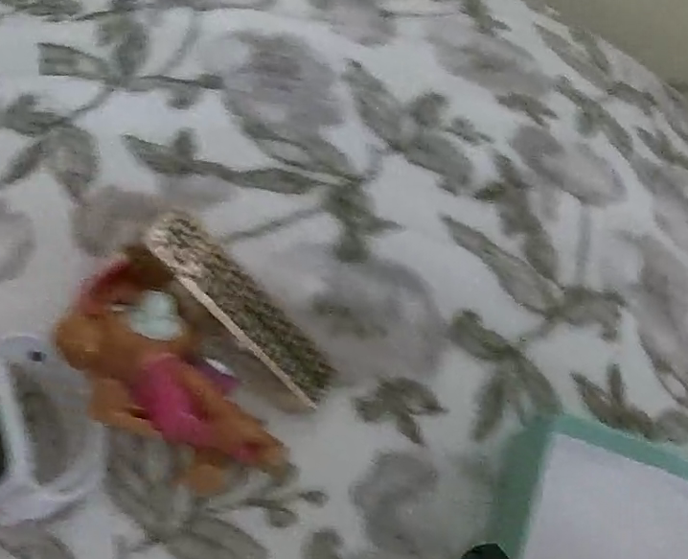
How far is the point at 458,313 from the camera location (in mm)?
234

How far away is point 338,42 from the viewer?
0.959 ft

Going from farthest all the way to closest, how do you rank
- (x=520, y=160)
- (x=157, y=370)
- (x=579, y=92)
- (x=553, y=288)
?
(x=579, y=92), (x=520, y=160), (x=553, y=288), (x=157, y=370)

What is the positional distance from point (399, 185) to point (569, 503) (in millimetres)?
148

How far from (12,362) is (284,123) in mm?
152

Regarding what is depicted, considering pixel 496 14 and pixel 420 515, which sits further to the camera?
pixel 496 14

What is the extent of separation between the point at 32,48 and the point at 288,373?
208 mm

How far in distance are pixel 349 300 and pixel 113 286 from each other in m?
0.089

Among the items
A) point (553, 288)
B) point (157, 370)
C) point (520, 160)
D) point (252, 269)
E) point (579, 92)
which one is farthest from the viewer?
point (579, 92)

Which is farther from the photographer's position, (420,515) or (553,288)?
(553,288)

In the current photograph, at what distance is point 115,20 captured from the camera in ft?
0.873

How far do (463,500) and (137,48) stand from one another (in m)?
0.245

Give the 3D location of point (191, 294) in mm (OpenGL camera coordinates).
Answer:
(-44, -4, -168)

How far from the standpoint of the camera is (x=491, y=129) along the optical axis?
0.290m

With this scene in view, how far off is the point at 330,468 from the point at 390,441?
25 millimetres

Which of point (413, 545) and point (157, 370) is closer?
point (157, 370)

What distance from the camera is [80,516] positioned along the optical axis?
16.4 centimetres

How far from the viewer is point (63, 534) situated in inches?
6.28

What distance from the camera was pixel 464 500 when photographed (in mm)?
201

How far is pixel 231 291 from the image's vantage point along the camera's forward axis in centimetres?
17.5

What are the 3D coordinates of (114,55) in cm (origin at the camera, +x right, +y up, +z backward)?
(-10.3, 11.2, -25.6)

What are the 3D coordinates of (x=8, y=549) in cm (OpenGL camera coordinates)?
(-10.6, -8.5, -15.1)

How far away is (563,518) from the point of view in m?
0.205
